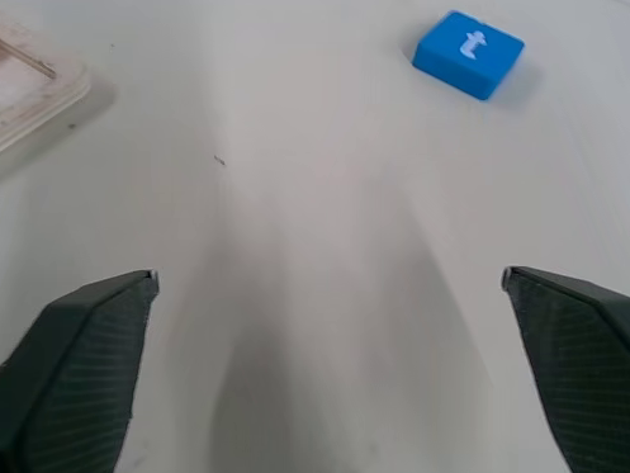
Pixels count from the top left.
- If I drew a straight line from the surface at (x=103, y=447) to the surface at (x=205, y=222), how long would it be?
- Best guess: 8.3 centimetres.
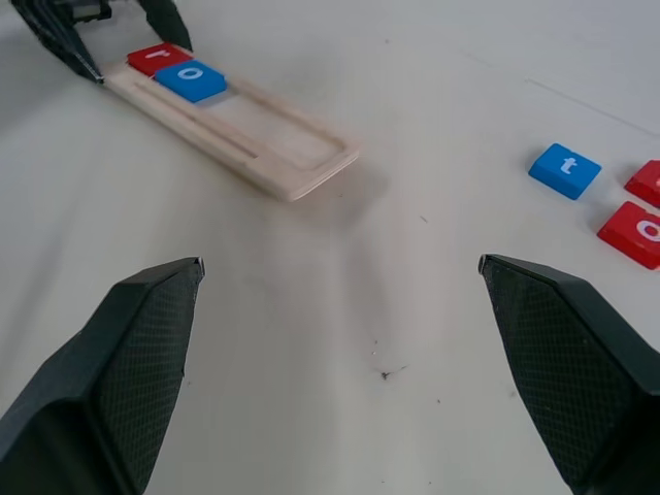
- If I drew a straight line from the surface at (x=542, y=283) to the surface at (x=363, y=194), how long would it be?
- Best guess: 15.3 centimetres.
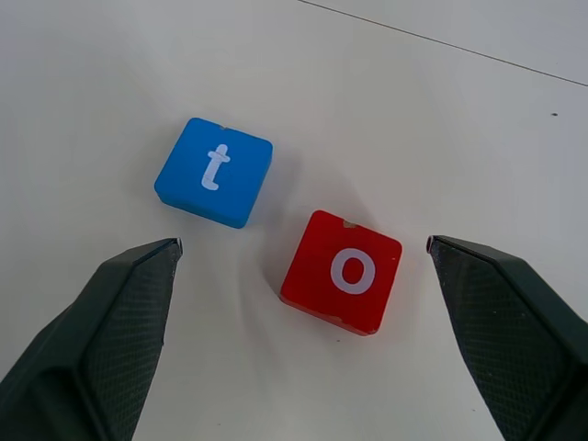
- If I drew a straight line from the surface at (x=291, y=199) to the surface at (x=315, y=267), how long would it be?
- Best guess: 3.5 centimetres.
